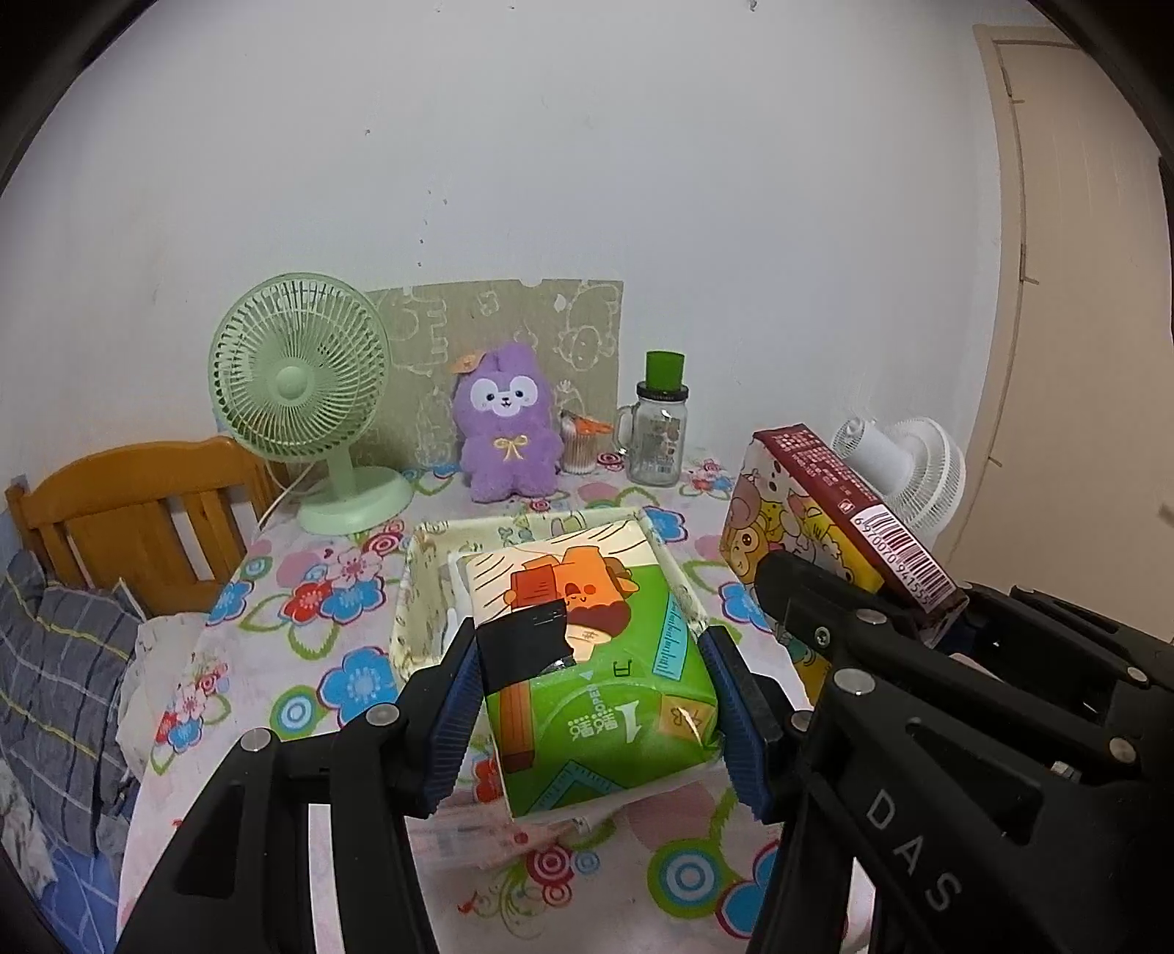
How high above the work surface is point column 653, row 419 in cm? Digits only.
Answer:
9.9
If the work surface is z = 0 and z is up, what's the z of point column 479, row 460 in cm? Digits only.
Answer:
5.6
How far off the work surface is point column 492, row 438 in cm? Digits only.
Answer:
8.3
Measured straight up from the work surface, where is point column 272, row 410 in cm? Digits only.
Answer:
18.5
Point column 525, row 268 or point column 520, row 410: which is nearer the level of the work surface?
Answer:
point column 520, row 410
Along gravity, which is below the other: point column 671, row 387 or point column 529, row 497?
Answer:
point column 529, row 497
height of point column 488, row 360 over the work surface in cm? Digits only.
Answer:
17.0
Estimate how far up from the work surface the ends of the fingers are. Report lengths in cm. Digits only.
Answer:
19.6
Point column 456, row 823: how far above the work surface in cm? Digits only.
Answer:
0.0
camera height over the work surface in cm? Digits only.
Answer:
29.2
